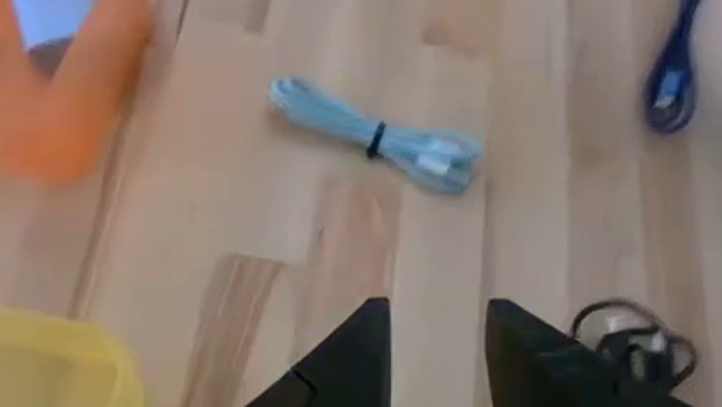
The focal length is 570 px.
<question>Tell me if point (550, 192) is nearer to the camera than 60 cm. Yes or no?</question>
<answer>yes</answer>
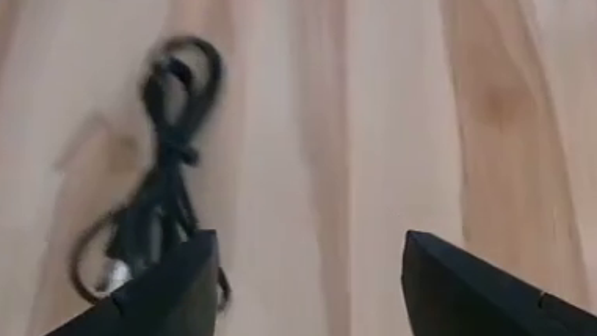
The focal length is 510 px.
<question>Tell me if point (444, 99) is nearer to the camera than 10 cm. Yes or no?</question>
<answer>no</answer>
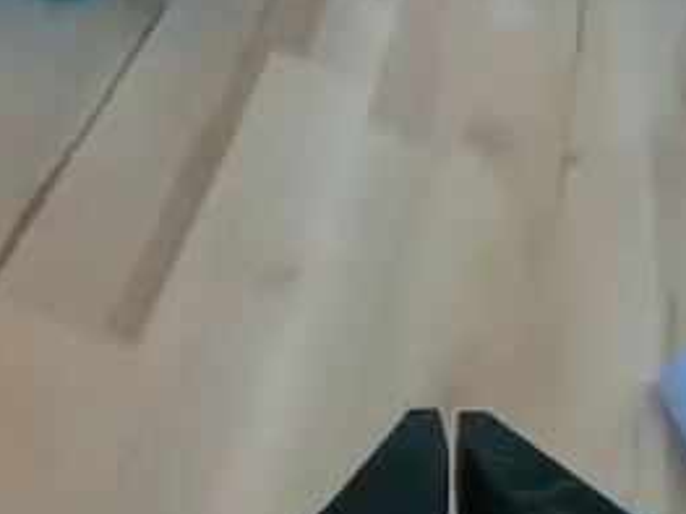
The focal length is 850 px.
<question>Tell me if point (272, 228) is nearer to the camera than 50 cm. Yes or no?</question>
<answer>yes</answer>
